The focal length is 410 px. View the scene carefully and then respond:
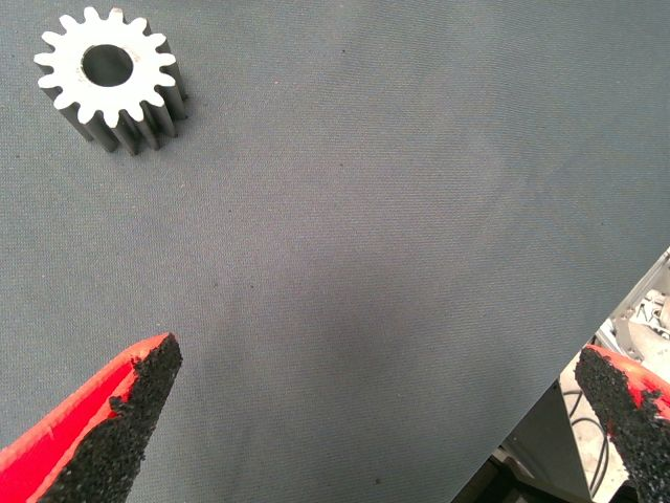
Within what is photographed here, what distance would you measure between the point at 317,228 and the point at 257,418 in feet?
0.24

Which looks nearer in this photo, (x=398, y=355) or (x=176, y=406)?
(x=176, y=406)

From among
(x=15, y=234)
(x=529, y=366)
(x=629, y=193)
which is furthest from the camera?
(x=629, y=193)

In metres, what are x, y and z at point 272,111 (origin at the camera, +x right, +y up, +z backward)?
(-0.028, 0.058, -0.164)

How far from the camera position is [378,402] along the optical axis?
6.19 inches

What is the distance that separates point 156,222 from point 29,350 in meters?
0.06

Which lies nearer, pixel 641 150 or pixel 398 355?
pixel 398 355

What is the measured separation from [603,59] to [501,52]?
59mm

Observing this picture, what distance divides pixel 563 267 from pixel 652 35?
0.14 m

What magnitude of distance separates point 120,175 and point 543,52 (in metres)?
0.20

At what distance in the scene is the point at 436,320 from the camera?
0.17 meters

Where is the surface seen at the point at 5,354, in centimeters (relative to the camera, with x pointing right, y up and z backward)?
(-11.0, -3.2, -13.2)

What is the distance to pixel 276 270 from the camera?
15.6cm

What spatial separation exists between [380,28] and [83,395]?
17.8cm

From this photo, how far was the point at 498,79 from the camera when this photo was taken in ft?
0.62

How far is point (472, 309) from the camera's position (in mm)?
171

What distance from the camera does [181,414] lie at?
141 millimetres

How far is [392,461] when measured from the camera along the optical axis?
0.509ft

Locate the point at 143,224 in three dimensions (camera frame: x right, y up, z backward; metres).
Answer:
(-0.072, 0.011, -0.147)

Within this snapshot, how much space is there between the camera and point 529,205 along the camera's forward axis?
0.605 feet

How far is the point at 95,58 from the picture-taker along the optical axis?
131 mm

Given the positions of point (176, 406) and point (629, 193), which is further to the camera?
point (629, 193)

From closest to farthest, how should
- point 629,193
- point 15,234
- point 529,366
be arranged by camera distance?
point 15,234 → point 529,366 → point 629,193
